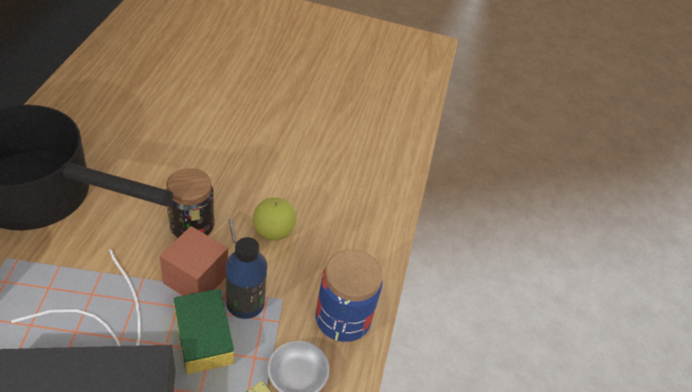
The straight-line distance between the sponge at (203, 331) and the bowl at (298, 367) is 13 cm.
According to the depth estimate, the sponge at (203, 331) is 82 cm from the camera.
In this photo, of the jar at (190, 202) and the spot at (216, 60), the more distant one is the spot at (216, 60).
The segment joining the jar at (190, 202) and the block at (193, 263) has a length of 9 cm.
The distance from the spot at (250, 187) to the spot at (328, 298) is 30 cm.
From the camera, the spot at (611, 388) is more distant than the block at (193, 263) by 75 cm.
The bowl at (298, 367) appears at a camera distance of 84 cm.
